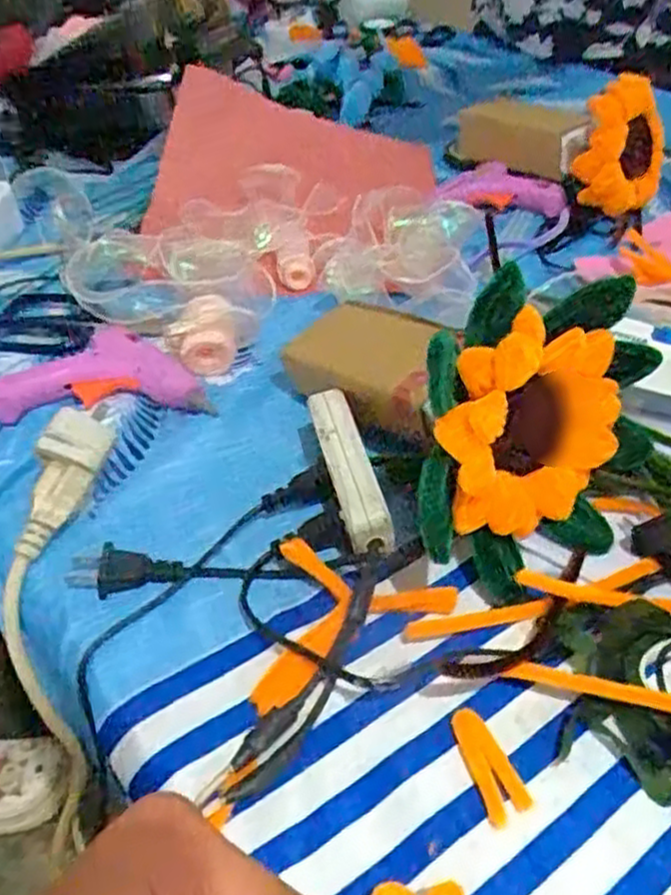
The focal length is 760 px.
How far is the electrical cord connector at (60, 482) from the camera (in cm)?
41.9
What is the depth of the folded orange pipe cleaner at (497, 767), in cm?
32.0
